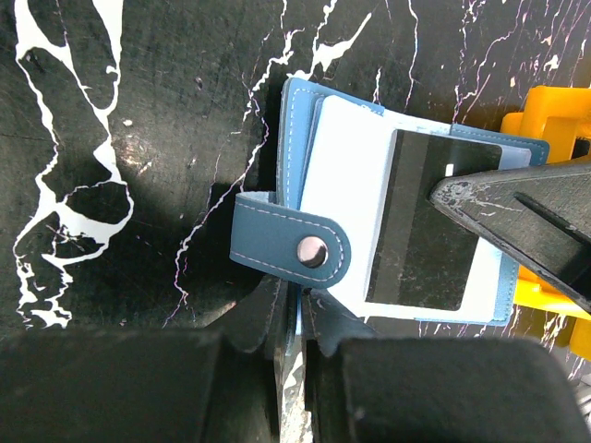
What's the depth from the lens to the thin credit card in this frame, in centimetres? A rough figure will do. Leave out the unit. 18
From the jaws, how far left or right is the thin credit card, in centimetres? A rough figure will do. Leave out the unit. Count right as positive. 6
